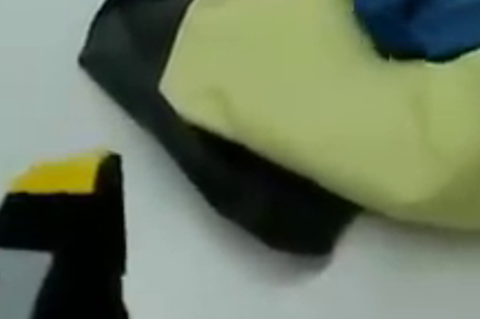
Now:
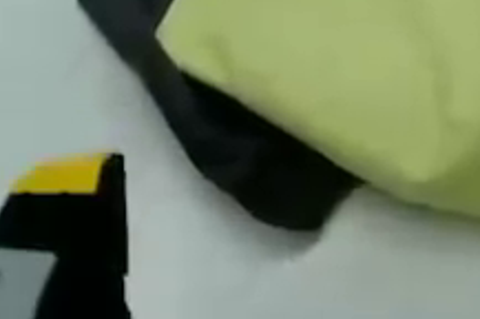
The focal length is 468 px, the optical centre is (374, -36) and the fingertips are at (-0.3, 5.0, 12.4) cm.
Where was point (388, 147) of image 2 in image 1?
[380, 176]
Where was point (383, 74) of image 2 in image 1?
[368, 113]
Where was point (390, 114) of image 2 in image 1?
[379, 147]
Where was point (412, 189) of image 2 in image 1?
[405, 209]
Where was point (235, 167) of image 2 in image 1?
[246, 202]
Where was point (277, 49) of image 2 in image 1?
[271, 97]
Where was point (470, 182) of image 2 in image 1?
[455, 201]
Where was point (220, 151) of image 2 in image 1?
[231, 190]
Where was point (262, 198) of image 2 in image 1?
[274, 229]
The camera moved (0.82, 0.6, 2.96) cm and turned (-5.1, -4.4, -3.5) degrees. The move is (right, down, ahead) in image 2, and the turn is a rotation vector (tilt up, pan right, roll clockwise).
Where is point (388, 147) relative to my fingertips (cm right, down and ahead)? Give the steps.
In image 1: (380, 176)
Lens distortion: too large to triangulate
Depth: about 19.8 cm
Right of the camera: about 0.6 cm
Down from the camera: about 8.1 cm
Offset = (right, down, depth) - fingertips = (0.6, 8.1, 19.8) - (-0.3, 5.0, 12.4) = (0.9, 3.1, 7.4) cm
Between the fingers? no
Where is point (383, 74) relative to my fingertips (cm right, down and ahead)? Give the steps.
In image 1: (368, 113)
Lens distortion: small
Without the rotation = (368, 113) rotated by (5.1, 4.4, 3.5) degrees = (396, 69)
Shift in x = 396 - 383 = 13 px
Pixels from centre = 396 - 374 = 22 px
Depth = (focal length * move right - pixels from centre * move ahead) / shift = (468 * 0.82 - 22 * 2.96) / 13 = (383.76 - 65.12) / 13 = 318.64 / 13 = 24.5 cm
Right of the camera = (x - centre x) * depth / focal length = (383 - 374) * 24.5 / 468 = 0.5 cm
Down from the camera = (y - centre y) * depth / focal length = (74 - (-36)) * 24.5 / 468 = 5.8 cm
Offset = (right, down, depth) - fingertips = (0.5, 5.8, 24.5) - (-0.3, 5.0, 12.4) = (0.8, 0.8, 12.1) cm
Between the fingers? no
